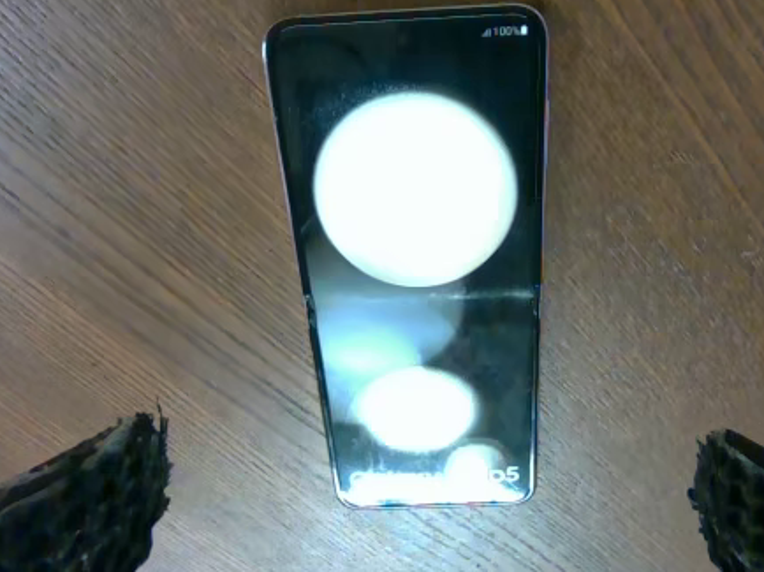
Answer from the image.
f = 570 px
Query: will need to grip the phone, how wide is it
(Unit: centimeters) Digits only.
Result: 7.0
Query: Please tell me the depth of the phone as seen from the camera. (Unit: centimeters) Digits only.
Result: 14.6
